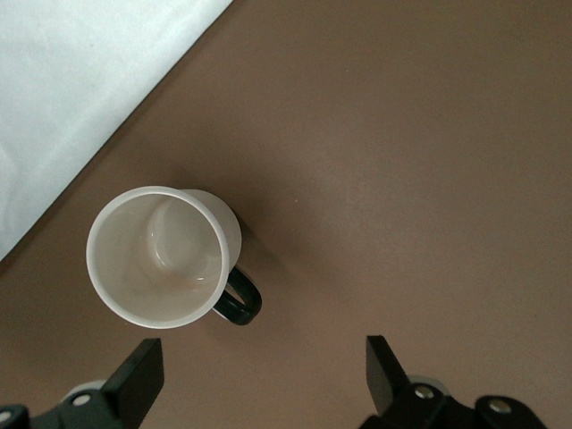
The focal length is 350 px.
(1) Which is nearer to the camera, would you say: the small black handle near (x=253, y=301) or the point at (x=262, y=213)?
Solution: small black handle near (x=253, y=301)
(2) closest to cam between the point at (x=413, y=303) and the point at (x=148, y=402)?
Solution: point at (x=148, y=402)
(3) Please report the distance between the lens and the point at (x=304, y=298). Answer in metres. Digits only.
Solution: 0.315
(4) If I drew a straight line from the point at (x=239, y=35) to the small black handle near (x=253, y=301), how long would it be in metres? Digits only.
Solution: 0.224
(5) Tell me how far into the scene the point at (x=57, y=319) sits, measured from the camera. Answer in metres. Digits only.
Solution: 0.321
(6) Range to the point at (x=239, y=35) in metres? Digits only.
Solution: 0.296
